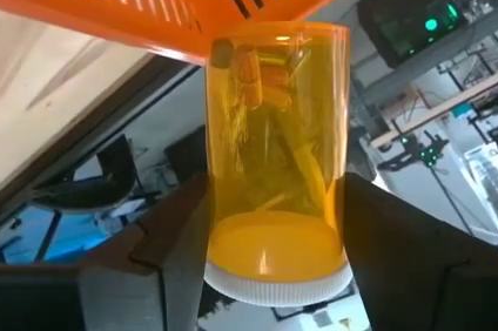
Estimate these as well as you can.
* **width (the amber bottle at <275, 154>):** 0.035 meters
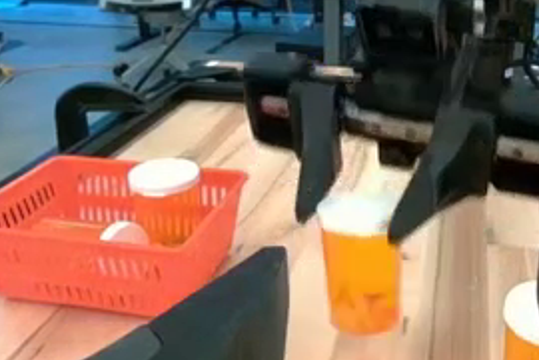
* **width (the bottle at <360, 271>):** 0.039 meters
